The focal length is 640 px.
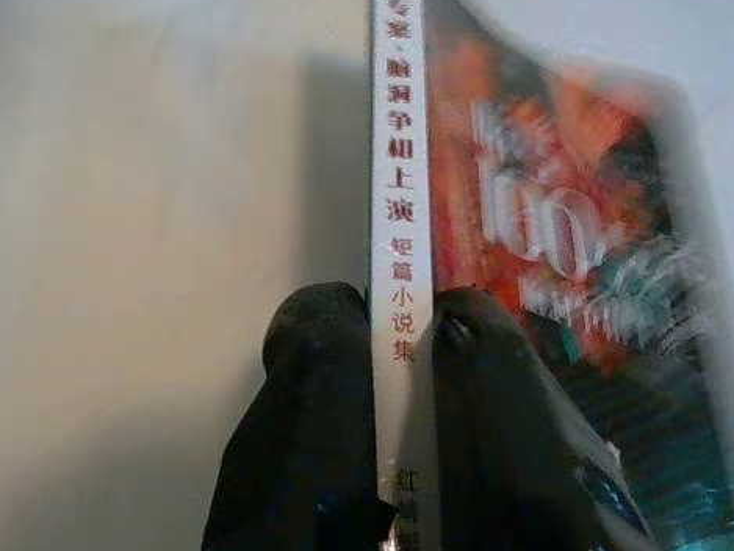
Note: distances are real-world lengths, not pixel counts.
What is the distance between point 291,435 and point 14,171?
0.127m

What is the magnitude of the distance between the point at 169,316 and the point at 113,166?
0.044 meters

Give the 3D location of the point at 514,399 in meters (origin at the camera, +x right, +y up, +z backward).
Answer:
(0.016, -0.013, -0.069)

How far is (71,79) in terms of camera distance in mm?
170

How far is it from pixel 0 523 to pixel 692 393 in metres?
0.146

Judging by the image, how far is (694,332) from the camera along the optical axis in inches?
5.88

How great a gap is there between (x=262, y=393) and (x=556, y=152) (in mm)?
113

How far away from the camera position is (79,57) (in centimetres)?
17.4

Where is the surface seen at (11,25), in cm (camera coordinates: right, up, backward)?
(-9.9, 7.0, -17.2)

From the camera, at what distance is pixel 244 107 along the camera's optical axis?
18.0cm

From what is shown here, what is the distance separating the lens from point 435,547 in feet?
0.251

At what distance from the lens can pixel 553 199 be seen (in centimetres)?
15.4

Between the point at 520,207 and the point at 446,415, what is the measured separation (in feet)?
0.269

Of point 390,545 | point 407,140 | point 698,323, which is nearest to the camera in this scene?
point 390,545

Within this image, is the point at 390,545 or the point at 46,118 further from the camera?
the point at 46,118

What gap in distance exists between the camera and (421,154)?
97 millimetres

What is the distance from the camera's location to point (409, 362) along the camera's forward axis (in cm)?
8.5

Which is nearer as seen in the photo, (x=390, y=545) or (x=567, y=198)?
(x=390, y=545)

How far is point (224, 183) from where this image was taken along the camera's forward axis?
0.550 feet

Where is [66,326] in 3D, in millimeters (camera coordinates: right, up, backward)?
(-68, -12, -142)

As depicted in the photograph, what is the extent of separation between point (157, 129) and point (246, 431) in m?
0.124

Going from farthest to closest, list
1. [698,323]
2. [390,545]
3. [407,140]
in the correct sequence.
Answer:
[698,323], [407,140], [390,545]

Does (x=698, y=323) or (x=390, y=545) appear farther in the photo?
(x=698, y=323)
